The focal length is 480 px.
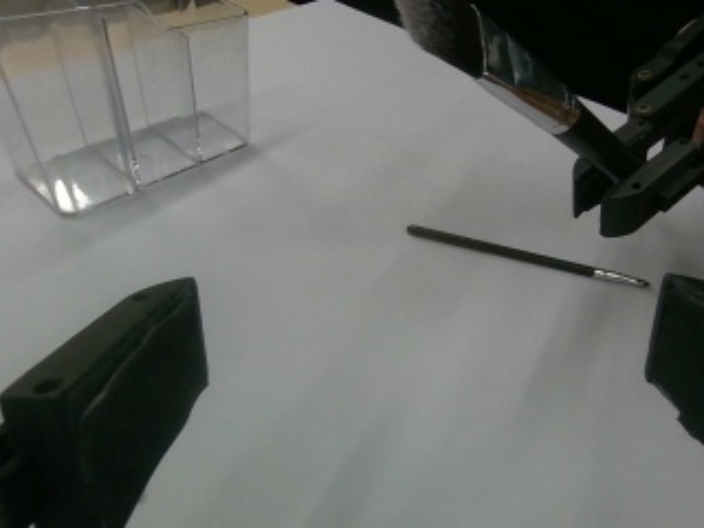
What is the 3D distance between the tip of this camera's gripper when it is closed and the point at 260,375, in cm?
11.6

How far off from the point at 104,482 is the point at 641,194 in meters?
0.175

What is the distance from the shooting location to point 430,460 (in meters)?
0.188

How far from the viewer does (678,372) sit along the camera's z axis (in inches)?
3.09

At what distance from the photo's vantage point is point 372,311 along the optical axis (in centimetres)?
24.0

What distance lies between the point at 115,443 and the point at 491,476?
16.1 cm

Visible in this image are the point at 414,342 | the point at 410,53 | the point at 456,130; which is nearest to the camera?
the point at 414,342

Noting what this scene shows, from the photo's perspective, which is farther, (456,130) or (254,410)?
(456,130)

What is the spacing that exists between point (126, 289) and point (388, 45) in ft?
1.266

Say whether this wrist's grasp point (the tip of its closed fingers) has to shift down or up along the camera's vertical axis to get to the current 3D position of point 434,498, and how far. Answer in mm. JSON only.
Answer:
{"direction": "down", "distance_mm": 81}

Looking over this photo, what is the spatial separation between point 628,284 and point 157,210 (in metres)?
0.278

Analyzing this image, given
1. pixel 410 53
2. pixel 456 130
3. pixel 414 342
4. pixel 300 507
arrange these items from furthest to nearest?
1. pixel 410 53
2. pixel 456 130
3. pixel 414 342
4. pixel 300 507

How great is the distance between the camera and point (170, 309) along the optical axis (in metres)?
0.082

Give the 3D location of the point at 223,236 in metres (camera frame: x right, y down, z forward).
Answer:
(-0.070, -0.015, 0.265)

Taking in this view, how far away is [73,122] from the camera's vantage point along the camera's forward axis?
234 millimetres

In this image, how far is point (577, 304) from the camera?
0.854ft

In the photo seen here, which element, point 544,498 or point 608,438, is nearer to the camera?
point 544,498

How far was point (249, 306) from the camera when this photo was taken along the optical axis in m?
0.233

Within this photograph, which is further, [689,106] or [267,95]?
[267,95]

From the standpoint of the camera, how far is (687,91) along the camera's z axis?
188 mm

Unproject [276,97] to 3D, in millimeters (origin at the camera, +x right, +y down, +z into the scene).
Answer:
(-60, -132, 384)

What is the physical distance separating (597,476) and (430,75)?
38.0 centimetres

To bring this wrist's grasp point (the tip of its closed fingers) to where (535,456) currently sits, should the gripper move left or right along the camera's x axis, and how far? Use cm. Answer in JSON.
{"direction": "right", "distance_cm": 6.1}

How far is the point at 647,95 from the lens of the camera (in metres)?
0.193

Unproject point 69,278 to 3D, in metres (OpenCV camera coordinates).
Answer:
(-0.133, 0.007, 0.232)

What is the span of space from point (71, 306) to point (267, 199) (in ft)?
0.392

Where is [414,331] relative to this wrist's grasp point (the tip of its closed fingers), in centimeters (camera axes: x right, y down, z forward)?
(1.5, 2.5, 12.2)
